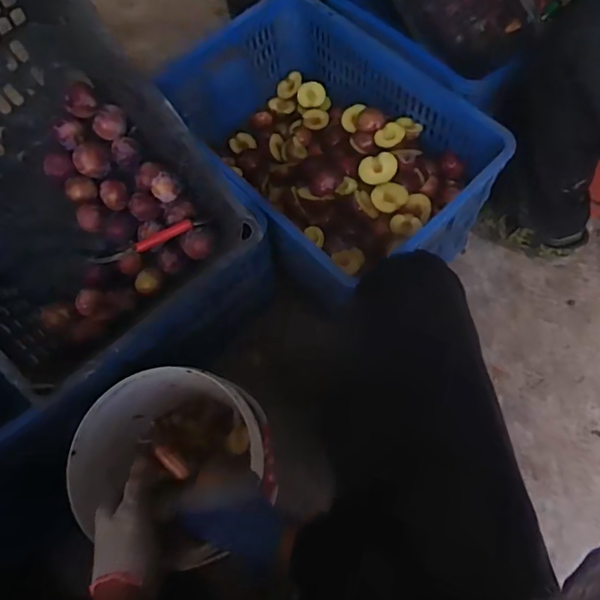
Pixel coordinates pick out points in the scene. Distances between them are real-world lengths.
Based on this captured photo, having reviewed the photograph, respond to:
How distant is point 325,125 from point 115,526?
792mm

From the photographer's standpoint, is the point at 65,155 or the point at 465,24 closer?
the point at 65,155

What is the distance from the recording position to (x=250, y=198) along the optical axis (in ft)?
2.43

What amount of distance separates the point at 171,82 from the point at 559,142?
670 millimetres

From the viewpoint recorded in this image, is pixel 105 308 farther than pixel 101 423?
Yes

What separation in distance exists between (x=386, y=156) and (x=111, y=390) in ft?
1.83

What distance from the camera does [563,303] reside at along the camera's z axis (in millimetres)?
1009

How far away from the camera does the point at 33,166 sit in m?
0.82

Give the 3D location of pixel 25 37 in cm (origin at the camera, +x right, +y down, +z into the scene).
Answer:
(-41.7, -39.8, 78.4)

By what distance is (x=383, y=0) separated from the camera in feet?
3.34

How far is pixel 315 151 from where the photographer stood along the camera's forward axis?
102.8 cm

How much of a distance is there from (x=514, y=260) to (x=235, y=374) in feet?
1.99

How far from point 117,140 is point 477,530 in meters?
0.72

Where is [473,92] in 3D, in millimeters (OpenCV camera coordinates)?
(280, -334, 833)

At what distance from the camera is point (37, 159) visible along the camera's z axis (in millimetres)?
818

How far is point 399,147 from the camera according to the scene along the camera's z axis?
0.88 meters

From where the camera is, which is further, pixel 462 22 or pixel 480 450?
pixel 462 22

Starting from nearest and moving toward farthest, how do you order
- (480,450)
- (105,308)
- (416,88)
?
(480,450) < (105,308) < (416,88)

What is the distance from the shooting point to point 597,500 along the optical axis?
34.77 inches

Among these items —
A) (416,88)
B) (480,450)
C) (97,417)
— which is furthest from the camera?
(416,88)

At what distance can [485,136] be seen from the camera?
81.6 cm

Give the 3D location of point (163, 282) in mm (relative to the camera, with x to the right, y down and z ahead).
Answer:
(-213, -28, 804)

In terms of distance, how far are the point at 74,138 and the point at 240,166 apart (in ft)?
1.10
